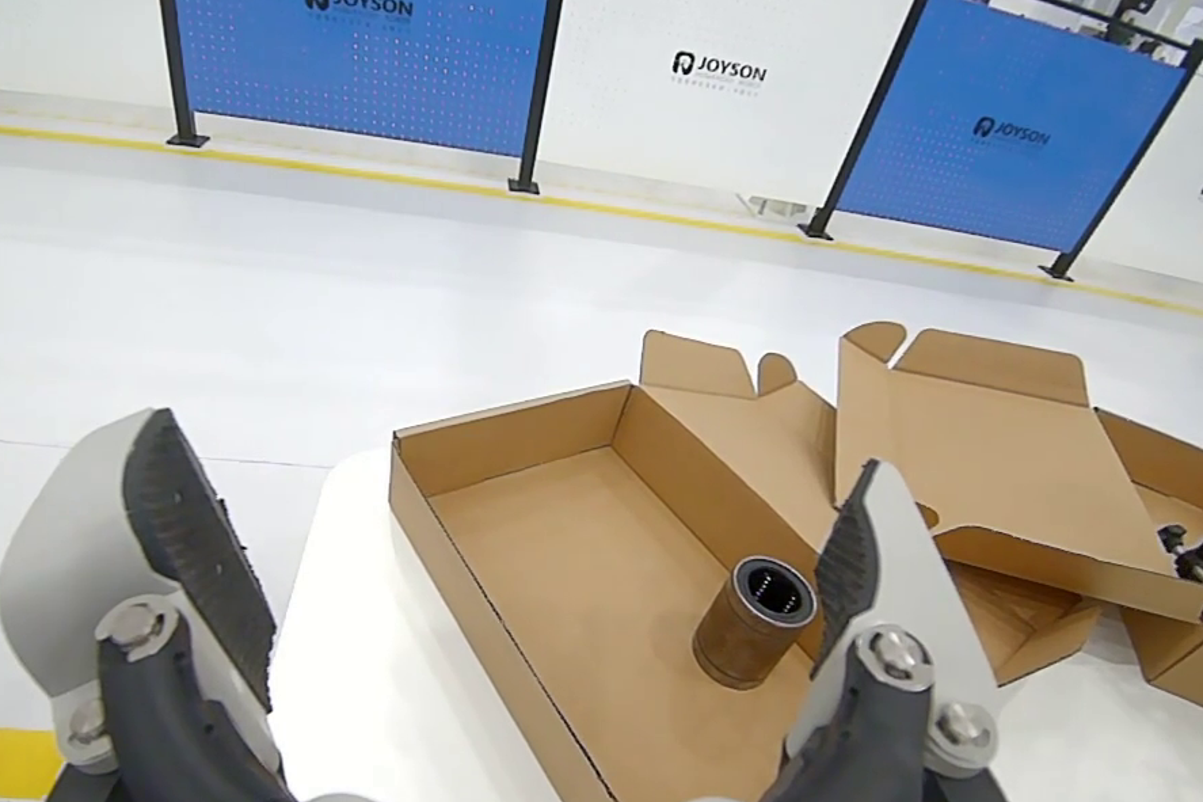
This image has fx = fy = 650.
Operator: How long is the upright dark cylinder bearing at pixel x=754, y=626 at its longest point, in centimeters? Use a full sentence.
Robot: In the real world, the longest dimension of the upright dark cylinder bearing at pixel x=754, y=626 is about 8.4 cm.
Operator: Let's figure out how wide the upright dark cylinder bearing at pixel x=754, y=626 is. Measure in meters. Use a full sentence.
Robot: For the upright dark cylinder bearing at pixel x=754, y=626, the width is 0.049 m.
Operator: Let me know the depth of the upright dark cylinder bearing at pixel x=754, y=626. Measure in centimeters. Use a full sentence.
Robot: The distance from the camera to the upright dark cylinder bearing at pixel x=754, y=626 is 36.5 cm.
